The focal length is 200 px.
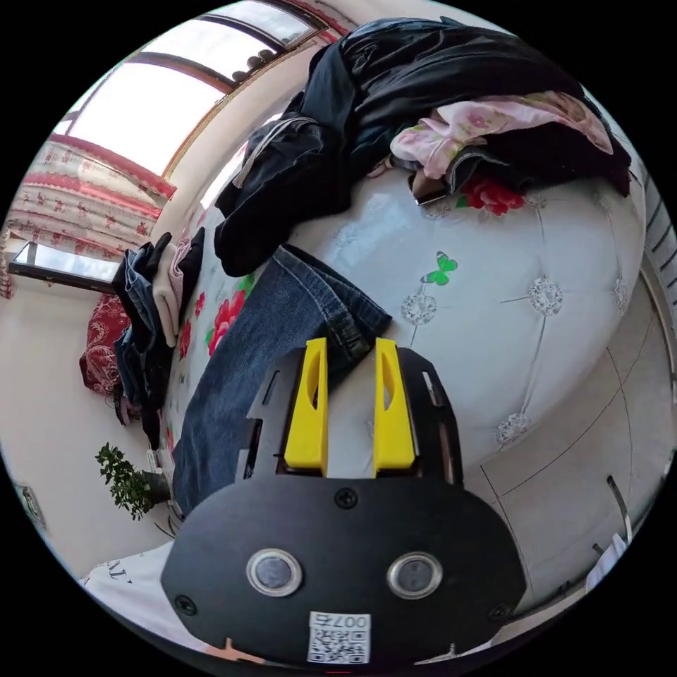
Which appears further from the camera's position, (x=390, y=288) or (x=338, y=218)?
(x=338, y=218)

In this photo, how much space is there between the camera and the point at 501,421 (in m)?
0.137

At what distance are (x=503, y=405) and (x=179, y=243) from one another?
105.6 cm

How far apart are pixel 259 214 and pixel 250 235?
42 millimetres

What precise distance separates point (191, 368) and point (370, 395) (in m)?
0.613

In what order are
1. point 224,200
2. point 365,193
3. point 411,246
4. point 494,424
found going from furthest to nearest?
point 224,200
point 365,193
point 411,246
point 494,424

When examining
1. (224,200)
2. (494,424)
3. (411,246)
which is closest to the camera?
(494,424)

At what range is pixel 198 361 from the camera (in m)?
0.498

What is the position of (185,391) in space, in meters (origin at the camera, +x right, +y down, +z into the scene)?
(-0.541, 0.164, 0.553)

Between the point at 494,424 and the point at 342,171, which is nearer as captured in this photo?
the point at 494,424

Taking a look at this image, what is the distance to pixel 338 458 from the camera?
0.214 m

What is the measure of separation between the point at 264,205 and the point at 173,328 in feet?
2.336

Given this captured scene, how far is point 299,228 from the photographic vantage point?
1.020 feet

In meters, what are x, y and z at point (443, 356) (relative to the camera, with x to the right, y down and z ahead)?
(0.096, 0.011, 0.171)

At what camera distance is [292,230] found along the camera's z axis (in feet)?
1.052

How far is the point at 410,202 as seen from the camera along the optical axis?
0.684 ft

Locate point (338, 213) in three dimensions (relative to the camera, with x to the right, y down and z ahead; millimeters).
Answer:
(-5, -204, 269)

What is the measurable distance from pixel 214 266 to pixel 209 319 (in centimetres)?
18.8

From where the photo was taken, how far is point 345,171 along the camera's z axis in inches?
8.99

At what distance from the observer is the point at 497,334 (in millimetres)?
145

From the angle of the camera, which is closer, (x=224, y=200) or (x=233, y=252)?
(x=233, y=252)

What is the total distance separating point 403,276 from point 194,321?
669mm

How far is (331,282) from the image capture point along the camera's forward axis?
0.231m
